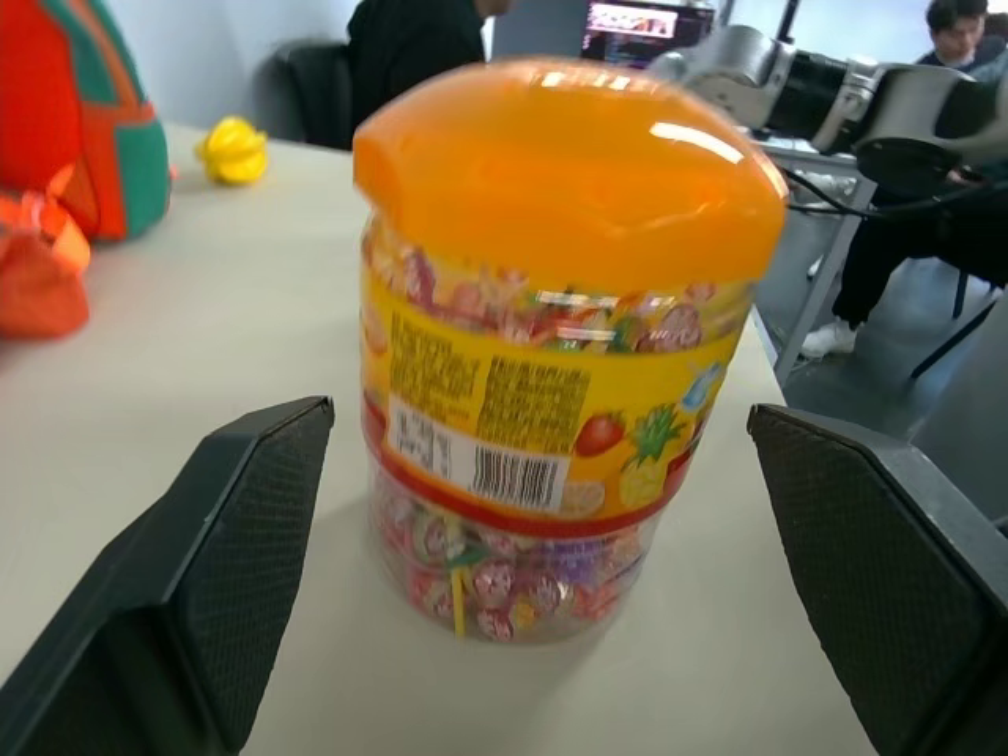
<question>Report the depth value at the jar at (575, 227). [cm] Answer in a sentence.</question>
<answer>The jar at (575, 227) lies at roughly 11.7 cm from the camera.</answer>
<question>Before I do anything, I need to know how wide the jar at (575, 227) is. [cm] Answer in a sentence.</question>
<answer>The real width of the jar at (575, 227) is roughly 9.6 cm.</answer>
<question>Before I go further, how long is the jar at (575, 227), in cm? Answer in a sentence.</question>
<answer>Lengthwise, the jar at (575, 227) comes in at around 16.2 cm.</answer>
